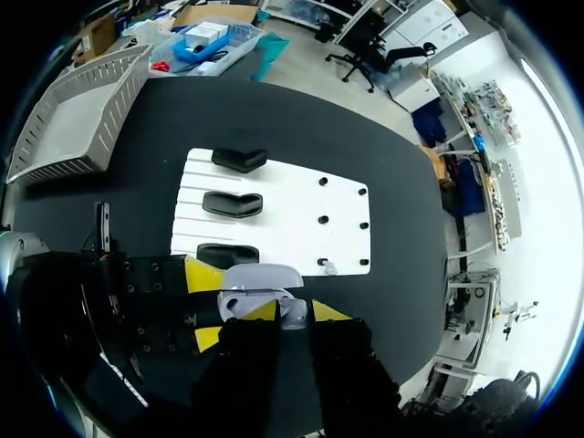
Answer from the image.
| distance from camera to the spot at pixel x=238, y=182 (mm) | 239 |
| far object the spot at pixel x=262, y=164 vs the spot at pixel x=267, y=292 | spot at pixel x=262, y=164 |
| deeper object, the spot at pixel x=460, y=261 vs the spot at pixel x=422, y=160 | spot at pixel x=460, y=261 |
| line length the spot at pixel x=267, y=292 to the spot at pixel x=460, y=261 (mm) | 3271 |
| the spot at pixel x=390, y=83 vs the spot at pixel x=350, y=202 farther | spot at pixel x=390, y=83 |
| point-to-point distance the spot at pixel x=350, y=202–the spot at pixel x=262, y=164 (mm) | 162 |
